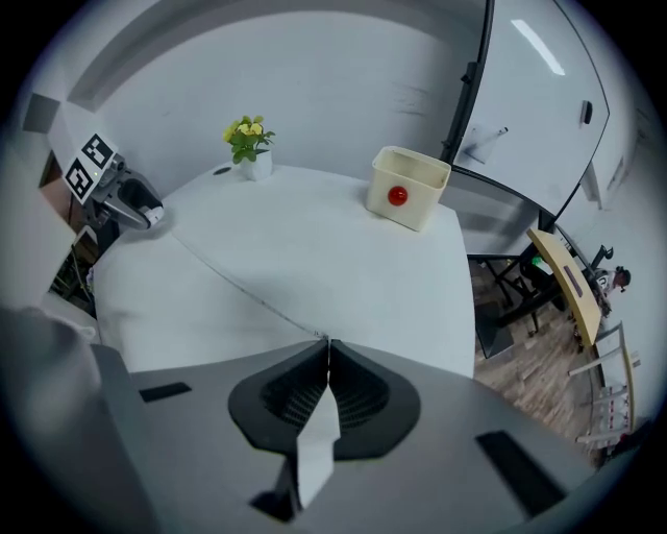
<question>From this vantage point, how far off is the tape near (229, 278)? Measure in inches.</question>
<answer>Approx. 7.0 in</answer>
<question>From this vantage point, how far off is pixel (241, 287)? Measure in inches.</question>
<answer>Approx. 6.8 in</answer>
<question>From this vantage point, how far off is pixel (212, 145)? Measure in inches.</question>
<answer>Approx. 19.1 in</answer>
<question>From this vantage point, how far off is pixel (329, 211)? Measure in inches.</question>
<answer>Approx. 10.8 in</answer>
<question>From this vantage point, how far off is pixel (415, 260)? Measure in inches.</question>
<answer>Approx. 8.3 in</answer>
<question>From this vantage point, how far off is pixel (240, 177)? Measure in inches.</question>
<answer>Approx. 15.0 in</answer>
